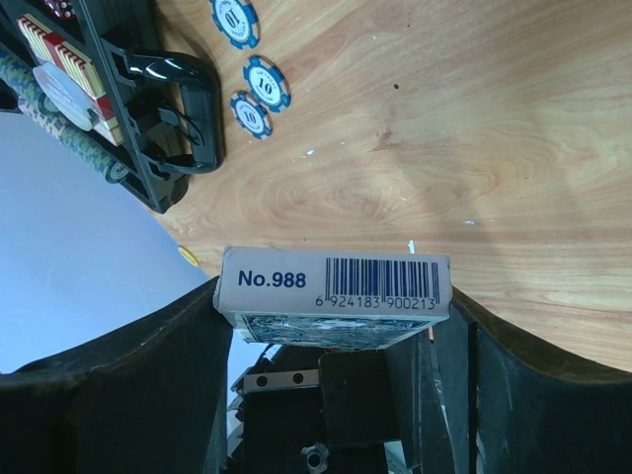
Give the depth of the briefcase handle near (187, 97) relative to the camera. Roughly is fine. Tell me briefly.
Roughly 13 inches from the viewpoint.
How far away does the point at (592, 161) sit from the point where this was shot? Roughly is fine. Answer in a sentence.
That's 7 inches.
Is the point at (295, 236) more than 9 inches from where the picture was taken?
Yep
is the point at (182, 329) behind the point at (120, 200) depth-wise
Nope
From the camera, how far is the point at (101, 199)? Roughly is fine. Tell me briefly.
Roughly 29 inches from the viewpoint.
